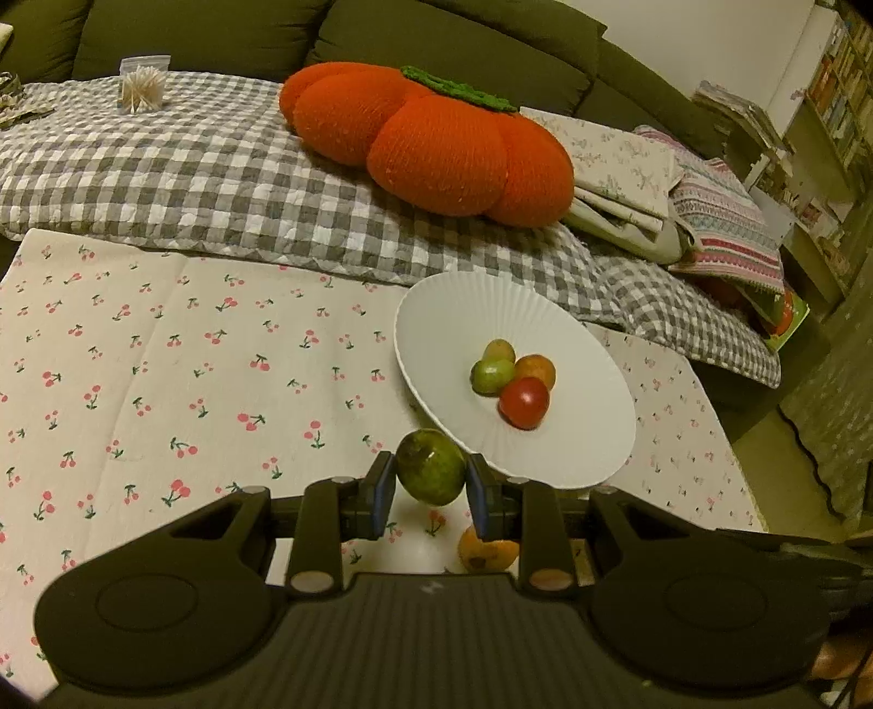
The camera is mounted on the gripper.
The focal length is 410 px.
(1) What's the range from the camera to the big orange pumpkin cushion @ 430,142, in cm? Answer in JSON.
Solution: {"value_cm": 31.6}
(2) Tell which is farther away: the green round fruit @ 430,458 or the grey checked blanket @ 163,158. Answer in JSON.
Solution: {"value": "grey checked blanket"}
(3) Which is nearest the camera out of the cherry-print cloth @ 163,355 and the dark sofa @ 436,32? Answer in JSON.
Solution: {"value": "cherry-print cloth"}
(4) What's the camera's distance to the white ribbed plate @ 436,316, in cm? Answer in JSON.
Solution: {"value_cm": 32.9}
